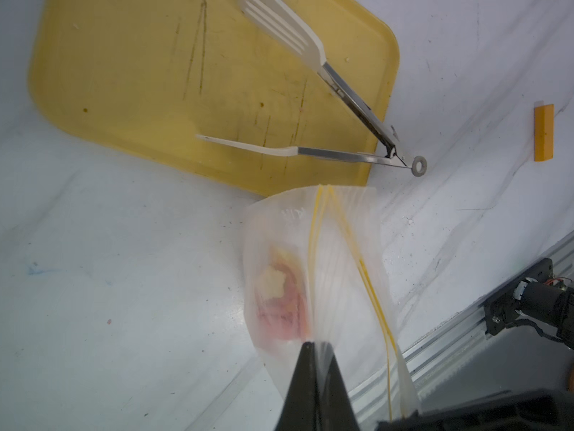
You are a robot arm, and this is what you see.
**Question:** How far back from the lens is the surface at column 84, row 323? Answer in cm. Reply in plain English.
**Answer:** The surface at column 84, row 323 sits 23.9cm from the camera.

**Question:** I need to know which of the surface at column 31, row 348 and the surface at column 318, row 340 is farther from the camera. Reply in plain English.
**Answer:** Of the surface at column 31, row 348 and the surface at column 318, row 340, the more remote from the camera is the surface at column 31, row 348.

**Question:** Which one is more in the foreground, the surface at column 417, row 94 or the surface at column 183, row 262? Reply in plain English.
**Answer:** Looking at the surface at column 417, row 94 and the surface at column 183, row 262, the camera sits closer to the surface at column 183, row 262.

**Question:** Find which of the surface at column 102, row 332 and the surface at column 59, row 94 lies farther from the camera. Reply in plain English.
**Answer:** Given the surface at column 102, row 332 and the surface at column 59, row 94, the farther one from the lens is the surface at column 102, row 332.

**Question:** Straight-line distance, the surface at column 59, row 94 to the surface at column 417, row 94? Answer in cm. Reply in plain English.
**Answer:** The direct distance between the surface at column 59, row 94 and the surface at column 417, row 94 works out to 37.5cm.

